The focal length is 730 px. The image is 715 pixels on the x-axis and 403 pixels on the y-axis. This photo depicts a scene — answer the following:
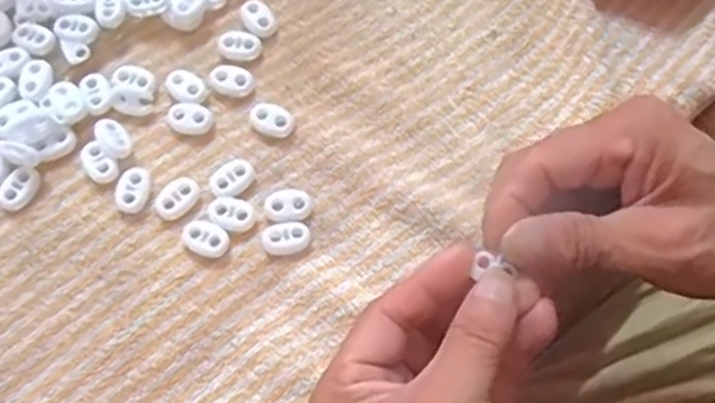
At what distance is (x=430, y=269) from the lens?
0.928 feet

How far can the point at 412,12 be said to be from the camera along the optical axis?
0.387 metres

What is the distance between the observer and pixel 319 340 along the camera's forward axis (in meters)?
0.328

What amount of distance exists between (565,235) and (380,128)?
0.119m

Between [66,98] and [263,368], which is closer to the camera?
[263,368]

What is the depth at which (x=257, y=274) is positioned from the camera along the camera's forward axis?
0.337m

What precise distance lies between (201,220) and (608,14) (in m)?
0.238

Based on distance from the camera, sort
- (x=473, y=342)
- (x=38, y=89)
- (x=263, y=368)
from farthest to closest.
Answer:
(x=38, y=89) → (x=263, y=368) → (x=473, y=342)

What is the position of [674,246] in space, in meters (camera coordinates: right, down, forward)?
(0.115, 0.016, 0.264)

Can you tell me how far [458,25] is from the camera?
385 mm

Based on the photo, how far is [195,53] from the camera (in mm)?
377

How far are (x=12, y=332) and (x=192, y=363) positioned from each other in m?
0.083

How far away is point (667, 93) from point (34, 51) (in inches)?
12.66

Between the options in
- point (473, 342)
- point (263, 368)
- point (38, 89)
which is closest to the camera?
point (473, 342)

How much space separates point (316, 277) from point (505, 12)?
17.4cm

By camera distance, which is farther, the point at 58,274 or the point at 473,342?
the point at 58,274

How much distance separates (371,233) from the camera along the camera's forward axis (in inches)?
13.58

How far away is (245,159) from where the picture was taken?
1.168 feet

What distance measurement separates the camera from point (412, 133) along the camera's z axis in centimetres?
36.4

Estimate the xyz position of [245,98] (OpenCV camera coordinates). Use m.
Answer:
(-0.057, -0.052, 0.369)

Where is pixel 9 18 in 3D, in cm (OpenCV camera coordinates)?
(-18.0, -9.4, 37.6)

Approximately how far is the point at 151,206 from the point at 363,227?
0.101 m

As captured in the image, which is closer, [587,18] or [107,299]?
[107,299]
